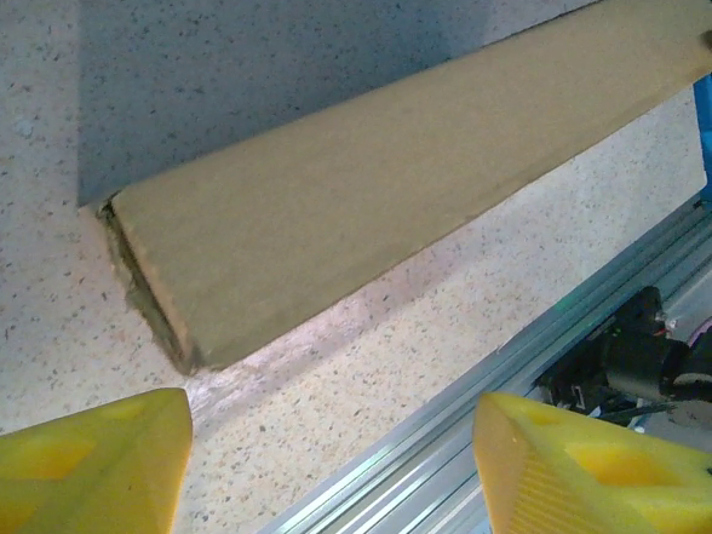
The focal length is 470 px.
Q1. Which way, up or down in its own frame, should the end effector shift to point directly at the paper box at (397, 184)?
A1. up

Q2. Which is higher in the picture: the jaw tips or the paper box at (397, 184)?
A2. the paper box at (397, 184)

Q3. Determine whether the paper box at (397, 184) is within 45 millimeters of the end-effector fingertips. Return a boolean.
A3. false

